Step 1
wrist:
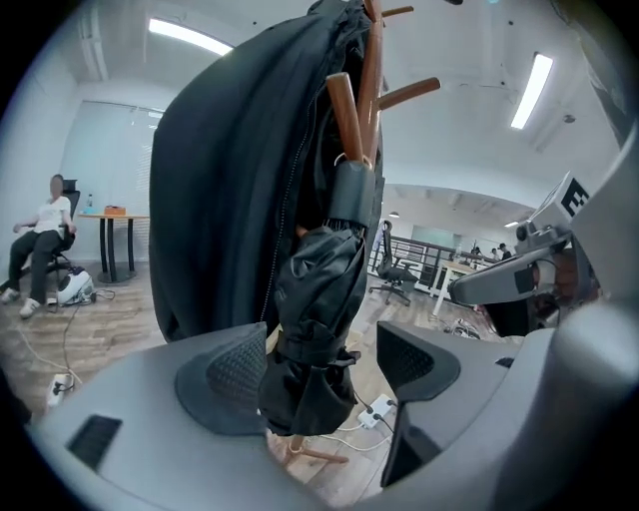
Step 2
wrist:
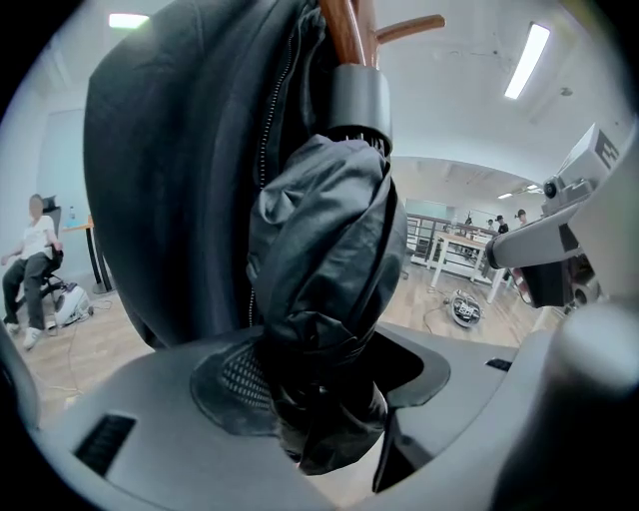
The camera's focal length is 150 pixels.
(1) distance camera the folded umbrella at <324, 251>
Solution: ~0.059 m
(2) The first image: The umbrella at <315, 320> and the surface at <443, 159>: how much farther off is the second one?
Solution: ~2.103 m
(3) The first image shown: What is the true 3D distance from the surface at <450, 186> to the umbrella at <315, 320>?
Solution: ~3.583 m
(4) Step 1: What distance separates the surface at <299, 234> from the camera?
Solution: ~0.162 m
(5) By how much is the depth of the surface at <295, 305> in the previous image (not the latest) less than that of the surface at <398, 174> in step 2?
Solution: 3.327 m
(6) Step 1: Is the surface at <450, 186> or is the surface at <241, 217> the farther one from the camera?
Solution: The surface at <450, 186>
